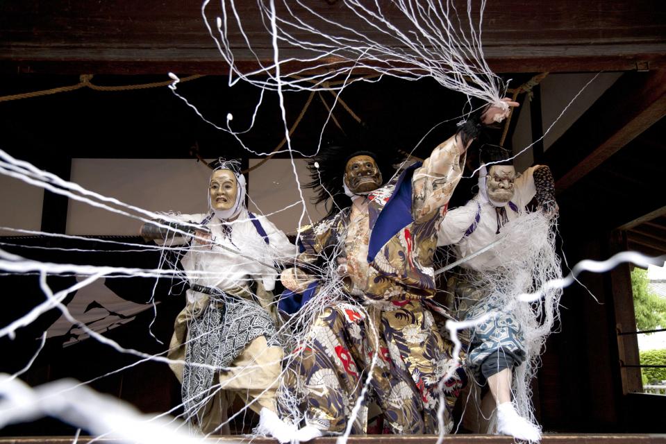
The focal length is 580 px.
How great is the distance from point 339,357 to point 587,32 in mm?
1626

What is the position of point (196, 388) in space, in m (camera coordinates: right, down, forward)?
(-0.61, 0.75, 2.62)

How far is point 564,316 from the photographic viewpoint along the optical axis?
4398 mm

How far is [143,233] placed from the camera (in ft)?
9.34

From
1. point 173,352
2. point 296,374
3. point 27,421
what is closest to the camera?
point 296,374

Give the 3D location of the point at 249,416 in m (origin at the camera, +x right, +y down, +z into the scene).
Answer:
(-0.57, 1.33, 4.00)

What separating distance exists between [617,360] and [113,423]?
333cm

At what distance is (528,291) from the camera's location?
2.65m

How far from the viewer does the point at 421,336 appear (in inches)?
99.7

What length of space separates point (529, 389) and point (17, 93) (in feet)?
11.6

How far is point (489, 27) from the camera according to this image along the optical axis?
2352mm

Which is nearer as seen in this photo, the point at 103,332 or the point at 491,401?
the point at 491,401

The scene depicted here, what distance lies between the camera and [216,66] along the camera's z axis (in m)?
2.38

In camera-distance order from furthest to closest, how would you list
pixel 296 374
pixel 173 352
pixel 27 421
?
pixel 27 421 > pixel 173 352 > pixel 296 374

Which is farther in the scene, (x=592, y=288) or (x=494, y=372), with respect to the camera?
(x=592, y=288)

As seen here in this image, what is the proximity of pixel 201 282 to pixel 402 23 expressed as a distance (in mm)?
1472

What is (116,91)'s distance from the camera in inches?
157

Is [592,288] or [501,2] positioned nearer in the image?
[501,2]

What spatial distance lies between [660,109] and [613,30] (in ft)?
1.42

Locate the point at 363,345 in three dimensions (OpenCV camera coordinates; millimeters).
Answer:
(128, 518, 2443)

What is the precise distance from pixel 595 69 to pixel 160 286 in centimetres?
302

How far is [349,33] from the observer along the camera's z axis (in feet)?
7.70

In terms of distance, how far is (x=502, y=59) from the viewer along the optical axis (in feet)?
7.65
